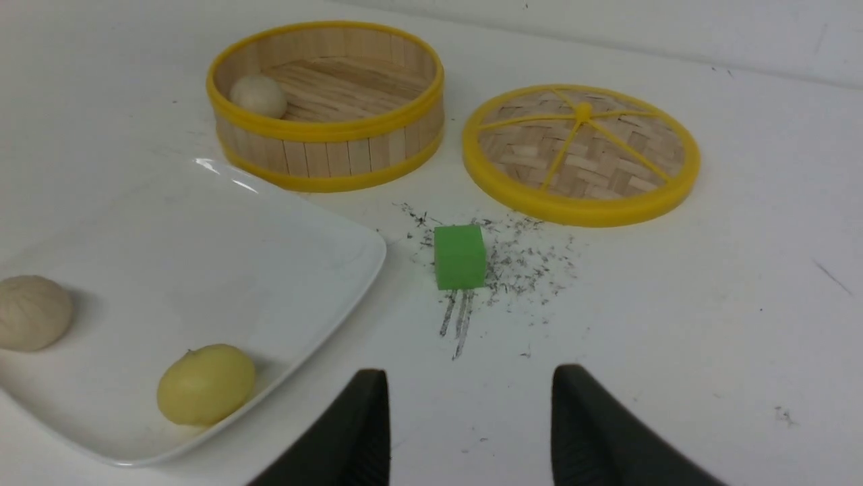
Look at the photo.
Q: Compared to the cube @ column 460, row 247, does the plate @ column 214, row 260 lie to the left or the right in this wrist-camera image?
A: Left
Q: The basket @ column 358, row 73 is fixed. To meet it, should the cube @ column 460, row 247 go farther from the camera or closer to the camera? Reply with one of those two words.
A: Farther
Q: Is the basket @ column 358, row 73 on the right-hand or left-hand side of the plate @ column 214, row 260 in this picture?
A: Right
